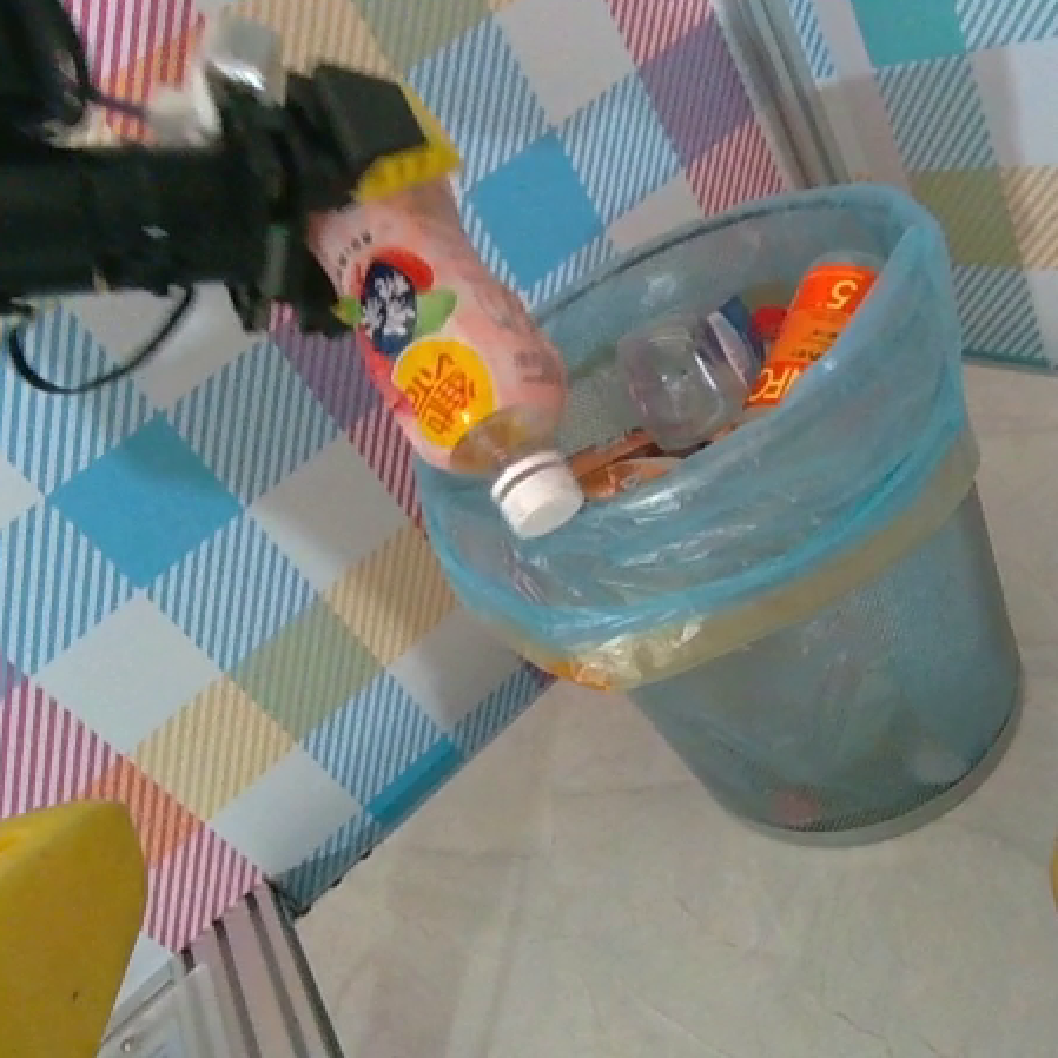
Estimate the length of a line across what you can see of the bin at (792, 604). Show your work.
True size ≈ 23.8 cm
Edges: (454, 585), (973, 492)
Size in pixels = √((973 - 454)² + (585 - 492)²) = 527 px
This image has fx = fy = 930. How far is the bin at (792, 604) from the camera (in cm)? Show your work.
Depth = focal length · true size / size in pixels = 930 · 23.8 / 527 = 42.0 cm
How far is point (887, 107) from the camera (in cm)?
72.3
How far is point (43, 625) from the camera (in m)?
0.599
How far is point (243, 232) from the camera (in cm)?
36.9
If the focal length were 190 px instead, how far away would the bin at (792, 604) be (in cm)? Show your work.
Depth = focal length · true size / size in pixels = 190 · 23.8 / 527 = 8.6 cm
